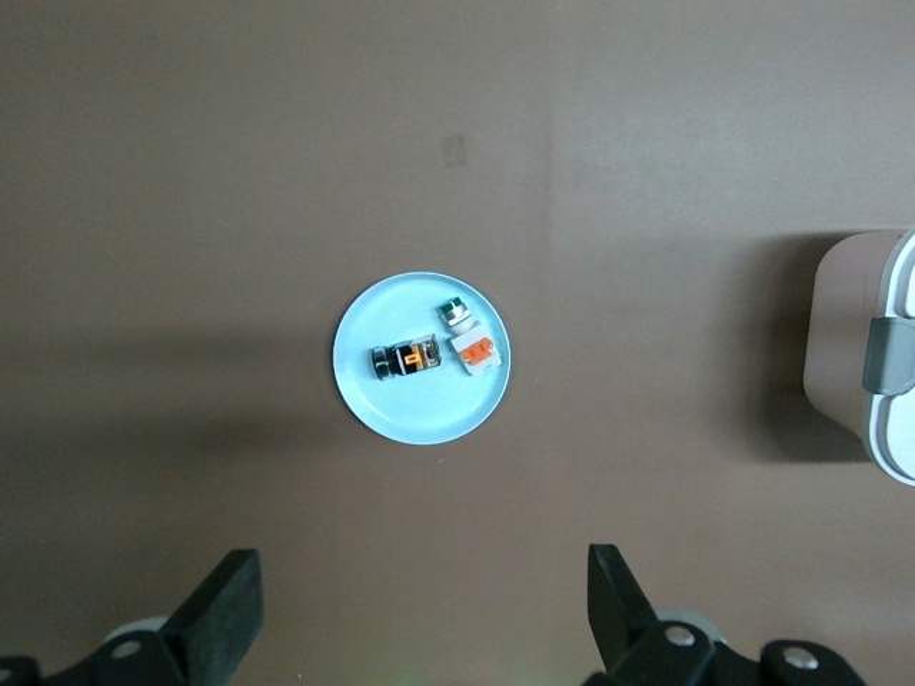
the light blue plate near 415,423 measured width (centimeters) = 18.7
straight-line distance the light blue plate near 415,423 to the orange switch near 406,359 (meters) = 0.084
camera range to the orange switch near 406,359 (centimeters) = 55.9
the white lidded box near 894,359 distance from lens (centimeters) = 44.2
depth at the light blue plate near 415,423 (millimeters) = 603
